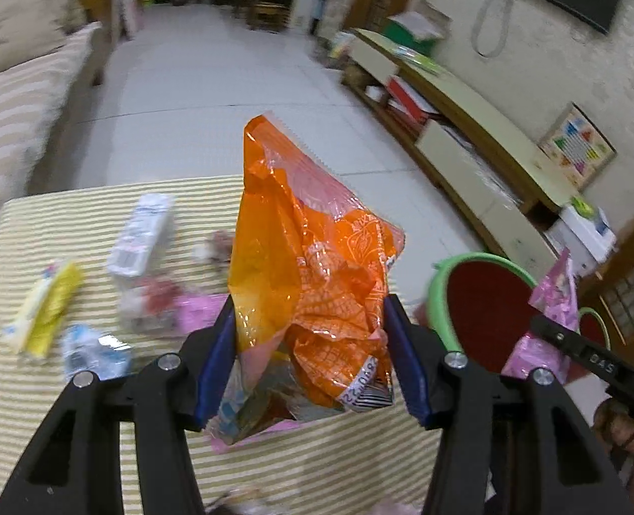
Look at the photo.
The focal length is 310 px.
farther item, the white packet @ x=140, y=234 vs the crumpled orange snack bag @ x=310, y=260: The white packet.
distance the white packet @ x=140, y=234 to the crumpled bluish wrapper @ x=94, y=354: 5 inches.
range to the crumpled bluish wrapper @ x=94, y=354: 8 inches.
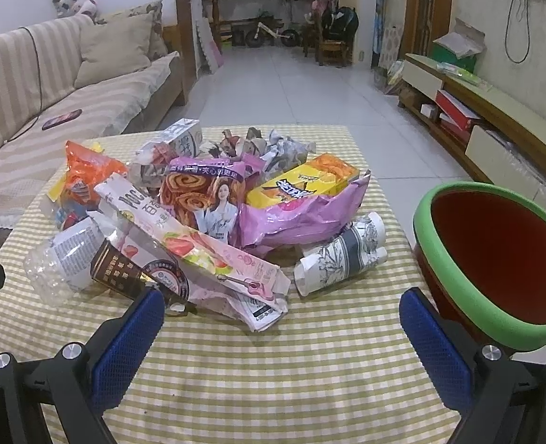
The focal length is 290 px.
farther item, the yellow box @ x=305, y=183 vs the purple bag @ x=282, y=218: The yellow box.
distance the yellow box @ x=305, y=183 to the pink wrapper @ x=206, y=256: 7 inches.
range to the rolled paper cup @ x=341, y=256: 9 inches.
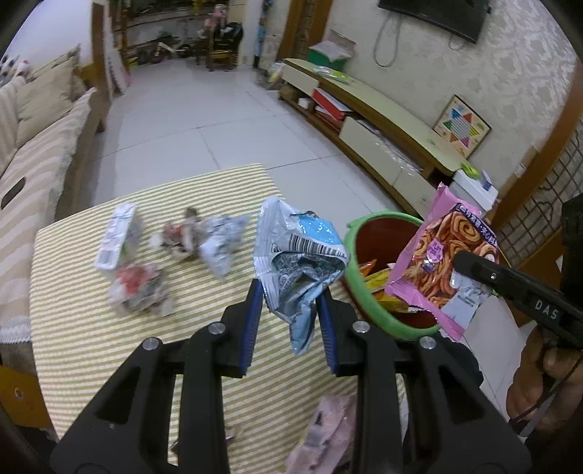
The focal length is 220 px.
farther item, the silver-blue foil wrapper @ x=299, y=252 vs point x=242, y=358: The silver-blue foil wrapper @ x=299, y=252.
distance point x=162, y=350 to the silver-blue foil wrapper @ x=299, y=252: 3 inches.
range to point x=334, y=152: 54 inches.
